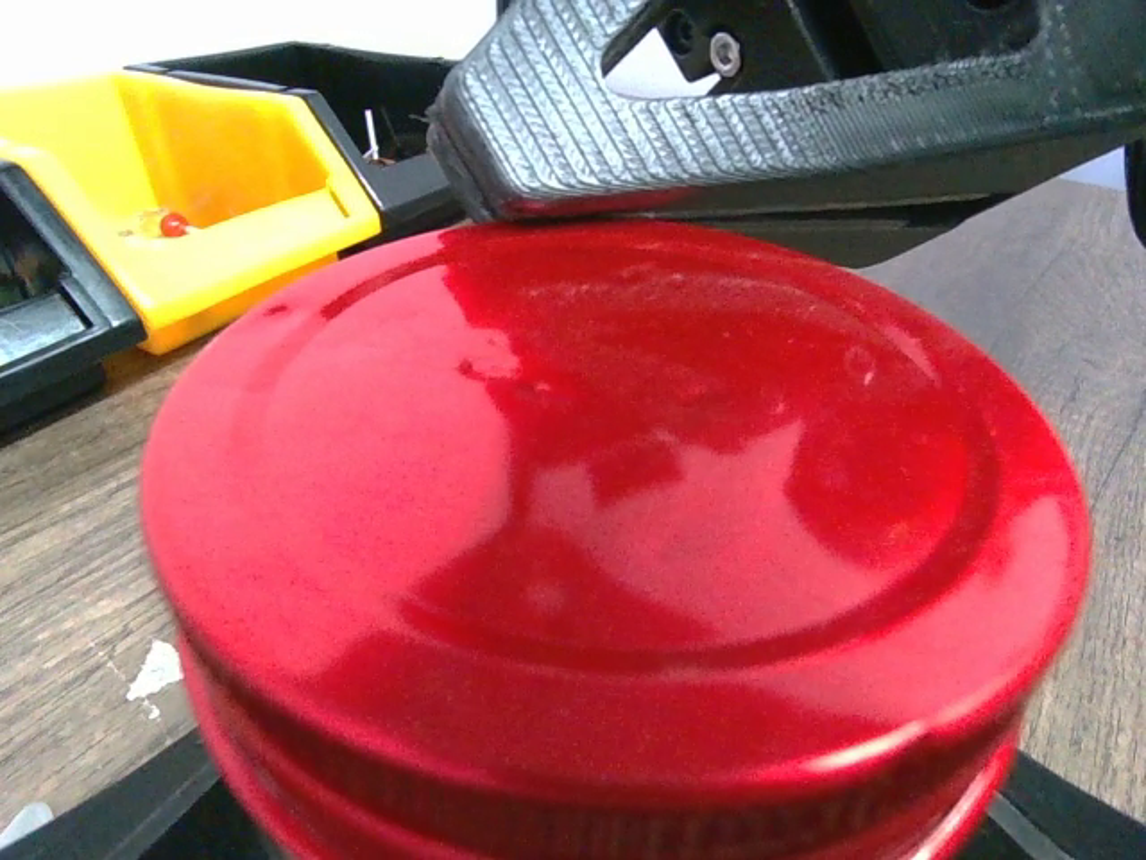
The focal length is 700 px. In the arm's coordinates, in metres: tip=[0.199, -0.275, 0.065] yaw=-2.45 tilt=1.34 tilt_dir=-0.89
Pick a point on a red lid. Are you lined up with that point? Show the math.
Red lid: at (559, 527)
Going straight down, the gripper lands at: (584, 691)
Gap right in the picture ≈ -0.005 m
Gap up in the picture ≈ -0.020 m, after correcting for the viewing angle (in raw pixels, the point is above the landing spot)
Picture right, in the arm's axes = (cos(yaw), sin(yaw)) = (cos(-2.45), sin(-2.45)) = (-0.770, -0.638)
Picture up, in the arm's axes = (-sin(yaw), cos(yaw)) = (0.638, -0.770)
Move = gap right × picture right + gap up × picture up = -0.005 × (-0.770, -0.638) + (-0.020) × (0.638, -0.770) = (-0.009, 0.019) m
Goal = tip + move = (0.199, -0.275) + (-0.009, 0.019) = (0.190, -0.256) m
Distance to move = √((-0.009)² + 0.019²) = 0.021 m
Lined up (within 0.02 m)? 0.021 ≥ 0.02, so no
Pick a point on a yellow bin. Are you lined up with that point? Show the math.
Yellow bin: at (126, 147)
Going straight down, the gripper lands at: (584, 691)
Gap right in the picture ≈ -0.256 m
Gap up in the picture ≈ 0.356 m
Picture right, in the arm's axes = (cos(yaw), sin(yaw)) = (cos(-2.45), sin(-2.45)) = (-0.770, -0.638)
Picture up, in the arm's axes = (-sin(yaw), cos(yaw)) = (0.638, -0.770)
Move = gap right × picture right + gap up × picture up = -0.256 × (-0.770, -0.638) + 0.356 × (0.638, -0.770) = (0.424, -0.111) m
Goal = tip + move = (0.199, -0.275) + (0.424, -0.111) = (0.623, -0.386) m
Distance to move = √(0.424² + (-0.111)²) = 0.438 m
Lined up (within 0.02 m)? 0.438 ≥ 0.02, so no
